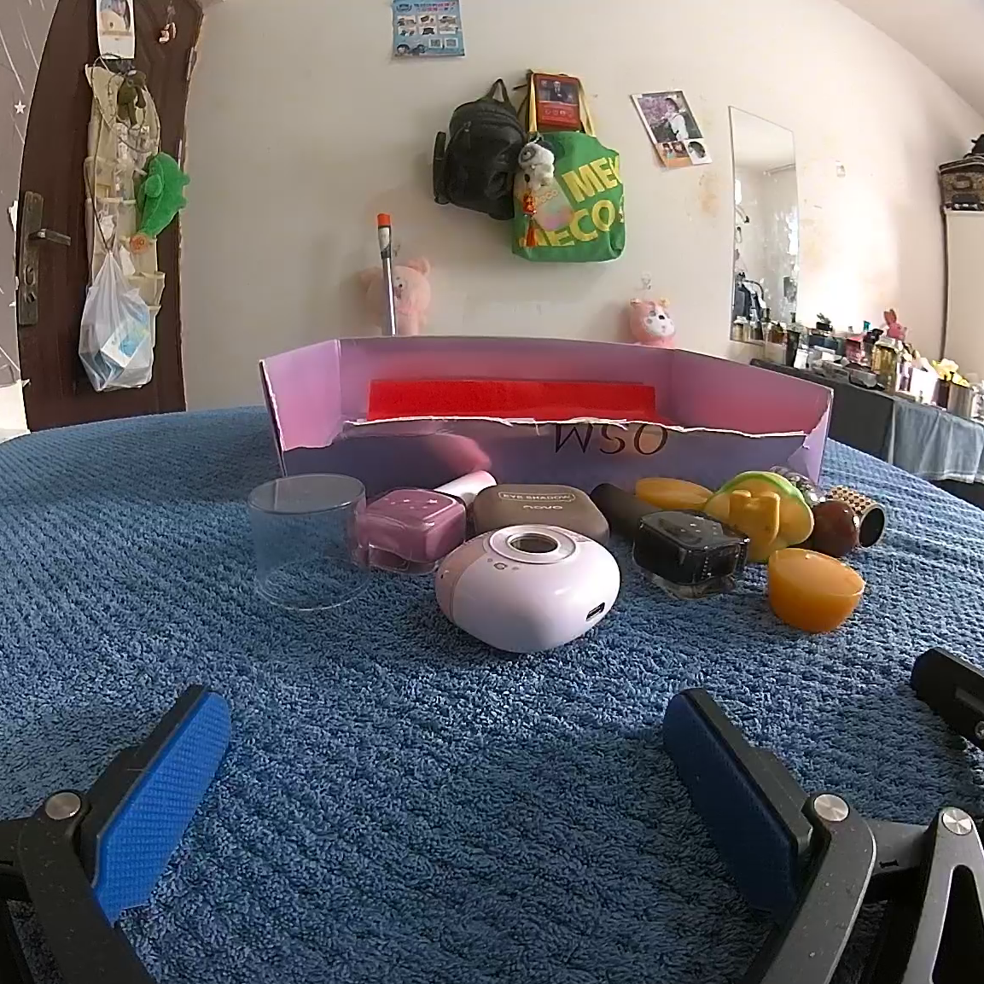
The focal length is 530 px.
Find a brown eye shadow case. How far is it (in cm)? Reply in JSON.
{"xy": [538, 508], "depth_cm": 18.9}
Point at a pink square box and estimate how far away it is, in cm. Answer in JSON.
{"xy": [408, 531], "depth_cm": 17.9}
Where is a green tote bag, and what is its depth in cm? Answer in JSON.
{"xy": [568, 209], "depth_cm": 114.5}
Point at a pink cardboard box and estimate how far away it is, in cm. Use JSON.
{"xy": [739, 401], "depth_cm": 34.1}
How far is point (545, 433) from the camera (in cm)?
22.9
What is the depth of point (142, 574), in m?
0.174
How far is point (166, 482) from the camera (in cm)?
27.7
